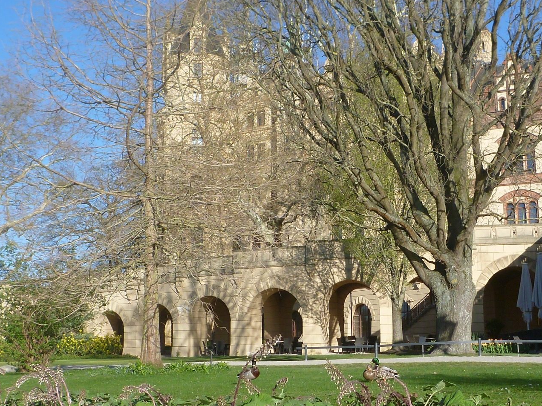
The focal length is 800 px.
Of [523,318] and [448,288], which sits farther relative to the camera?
[523,318]

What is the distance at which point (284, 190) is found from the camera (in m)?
33.5

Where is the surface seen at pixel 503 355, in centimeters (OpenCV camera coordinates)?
(536, 353, 1805)

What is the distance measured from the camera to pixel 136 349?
42.3 metres

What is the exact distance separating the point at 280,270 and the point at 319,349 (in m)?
5.90

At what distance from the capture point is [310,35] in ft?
63.3

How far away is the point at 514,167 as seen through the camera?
19.2m

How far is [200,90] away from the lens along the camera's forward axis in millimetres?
20712

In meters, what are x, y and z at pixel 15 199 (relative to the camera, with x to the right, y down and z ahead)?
(-6.46, -0.08, 20.65)

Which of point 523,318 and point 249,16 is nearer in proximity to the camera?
point 249,16

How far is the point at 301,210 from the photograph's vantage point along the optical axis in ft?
114

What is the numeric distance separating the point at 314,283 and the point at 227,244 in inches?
407

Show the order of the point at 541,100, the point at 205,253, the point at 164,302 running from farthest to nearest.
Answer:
the point at 164,302 → the point at 205,253 → the point at 541,100

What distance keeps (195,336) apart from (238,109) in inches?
576

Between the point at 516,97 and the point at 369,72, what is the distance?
459 cm

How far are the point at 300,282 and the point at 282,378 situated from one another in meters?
23.7

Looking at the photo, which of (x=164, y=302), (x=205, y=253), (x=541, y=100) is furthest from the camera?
(x=164, y=302)

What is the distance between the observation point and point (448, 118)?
18694mm

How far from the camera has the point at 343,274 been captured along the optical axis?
111ft

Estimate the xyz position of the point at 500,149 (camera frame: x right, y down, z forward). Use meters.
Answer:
(5.35, -1.24, 18.41)

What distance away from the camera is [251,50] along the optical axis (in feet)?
65.3

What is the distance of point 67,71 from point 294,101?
554cm

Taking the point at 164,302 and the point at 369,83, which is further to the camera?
the point at 164,302
